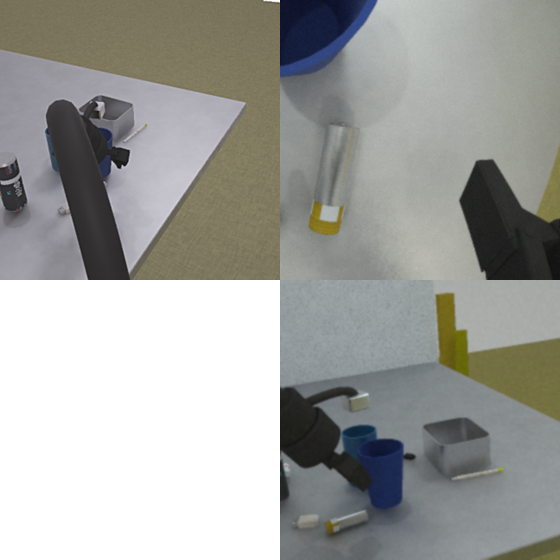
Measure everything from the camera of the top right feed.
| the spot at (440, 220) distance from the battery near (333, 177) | 8.9 cm |
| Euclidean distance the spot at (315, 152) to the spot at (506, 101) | 14.4 cm |
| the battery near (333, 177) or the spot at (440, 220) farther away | The spot at (440, 220) |
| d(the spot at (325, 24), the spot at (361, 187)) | 11.2 cm |
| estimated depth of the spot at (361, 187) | 19.6 cm |
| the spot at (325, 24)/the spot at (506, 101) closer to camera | The spot at (325, 24) |
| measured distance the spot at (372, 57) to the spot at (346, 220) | 11.3 cm |
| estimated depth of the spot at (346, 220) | 19.5 cm |
